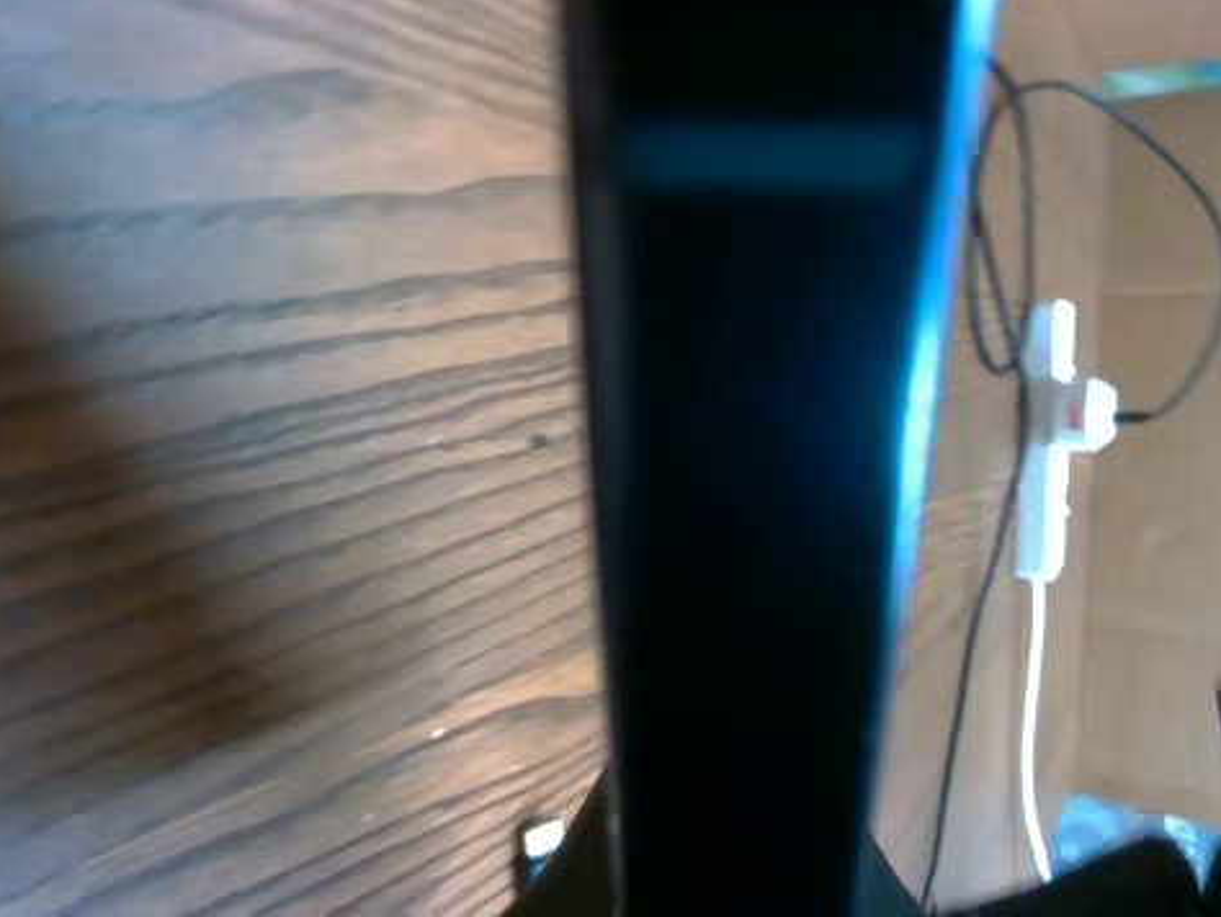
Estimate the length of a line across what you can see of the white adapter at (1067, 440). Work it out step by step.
Physical span ≈ 5.5 cm
Endpoints: (1030, 439), (1110, 442)
Span in pixels = √((1110 - 1030)² + (442 - 439)²) = 80 px
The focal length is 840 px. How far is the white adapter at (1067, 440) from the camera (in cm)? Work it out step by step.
Distance from the camera = focal length × physical span / span in pixels = 840 × 5.5 / 80 = 57.8 cm
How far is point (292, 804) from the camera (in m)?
0.140
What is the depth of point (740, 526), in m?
0.045
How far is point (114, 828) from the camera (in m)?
0.117
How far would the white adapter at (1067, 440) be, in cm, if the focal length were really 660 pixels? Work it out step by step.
Distance from the camera = focal length × physical span / span in pixels = 660 × 5.5 / 80 = 45.4 cm
